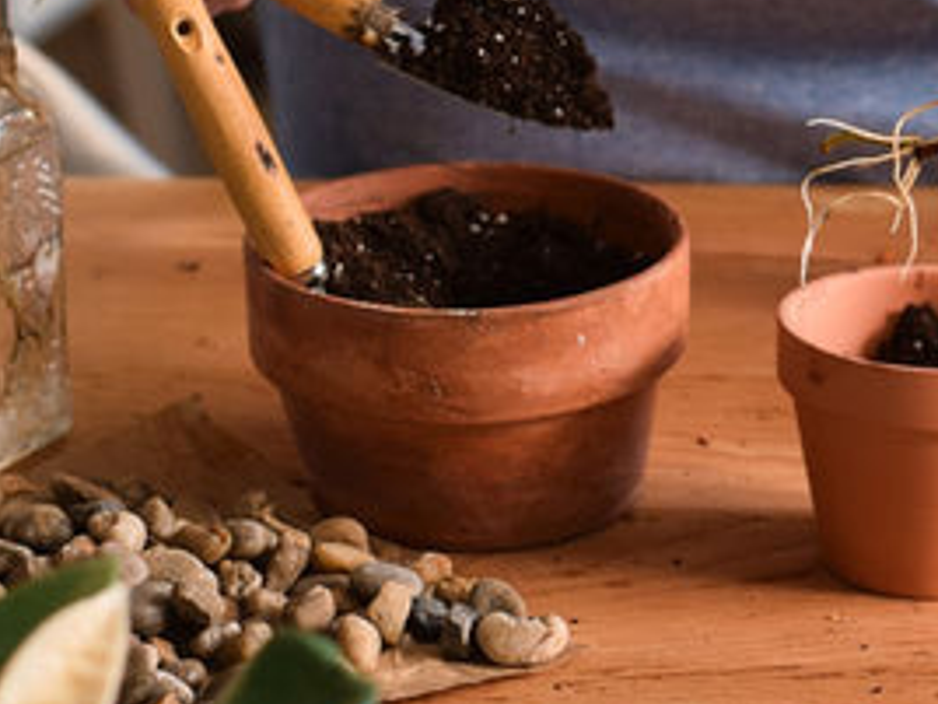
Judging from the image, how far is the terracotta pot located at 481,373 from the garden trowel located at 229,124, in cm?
12.0 cm.
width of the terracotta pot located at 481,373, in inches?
5.5 in.
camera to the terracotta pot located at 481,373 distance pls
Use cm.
125.0 cm.
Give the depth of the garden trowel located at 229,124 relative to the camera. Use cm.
126.1 cm.
